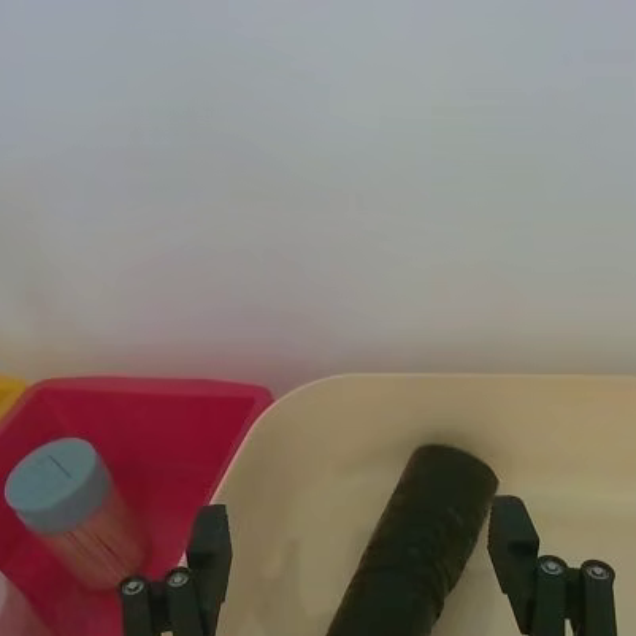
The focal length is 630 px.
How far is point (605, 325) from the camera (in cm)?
34.3
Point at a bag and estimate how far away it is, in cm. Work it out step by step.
Pixel: (417, 546)
Edge pixels: (370, 538), (457, 580)
Size in pixels = sqrt((457 - 370)**2 + (580 - 538)**2) = 97 px
True size ~ 4.6 cm
Depth = focal length * true size / size in pixels = 630 * 4.6 / 97 = 29.9 cm
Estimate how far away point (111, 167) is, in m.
0.37
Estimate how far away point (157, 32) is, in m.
0.31
